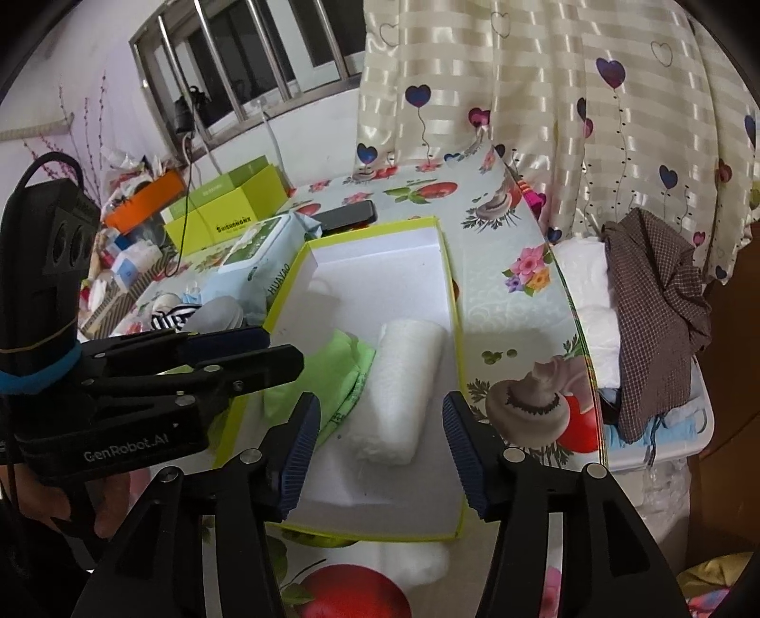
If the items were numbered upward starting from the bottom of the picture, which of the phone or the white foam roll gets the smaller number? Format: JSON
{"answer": "the white foam roll"}
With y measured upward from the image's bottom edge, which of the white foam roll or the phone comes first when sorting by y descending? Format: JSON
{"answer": "the phone"}
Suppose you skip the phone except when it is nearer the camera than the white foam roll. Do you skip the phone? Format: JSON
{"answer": "yes"}
